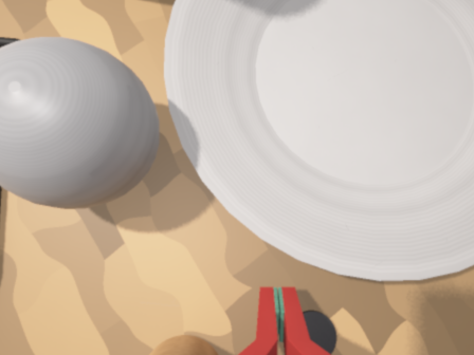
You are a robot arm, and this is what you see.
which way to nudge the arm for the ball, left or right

left

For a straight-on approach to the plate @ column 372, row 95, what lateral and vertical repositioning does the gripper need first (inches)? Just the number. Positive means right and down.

+2.2, -3.5

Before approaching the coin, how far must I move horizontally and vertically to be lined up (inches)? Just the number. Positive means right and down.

+0.9, +0.7

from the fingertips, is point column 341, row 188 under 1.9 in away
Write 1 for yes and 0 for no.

0

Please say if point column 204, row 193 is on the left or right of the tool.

left

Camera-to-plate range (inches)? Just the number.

6.3

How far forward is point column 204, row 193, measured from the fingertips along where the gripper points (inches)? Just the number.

1.3

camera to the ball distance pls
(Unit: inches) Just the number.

3.5

